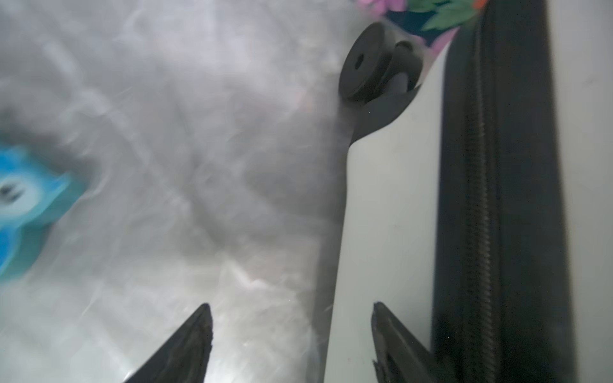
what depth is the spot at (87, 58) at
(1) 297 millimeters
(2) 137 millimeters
(2) 137 millimeters

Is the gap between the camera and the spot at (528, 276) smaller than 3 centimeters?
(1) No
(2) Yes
(1) No

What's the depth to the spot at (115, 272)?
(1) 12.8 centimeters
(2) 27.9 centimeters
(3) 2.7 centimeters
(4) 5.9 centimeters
(1) 12.8 centimeters

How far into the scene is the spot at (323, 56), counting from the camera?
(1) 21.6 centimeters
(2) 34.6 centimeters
(1) 21.6 centimeters

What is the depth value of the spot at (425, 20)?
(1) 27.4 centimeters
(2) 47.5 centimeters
(1) 27.4 centimeters

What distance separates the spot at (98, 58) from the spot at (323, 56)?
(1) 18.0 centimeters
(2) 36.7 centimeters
(1) 18.0 centimeters

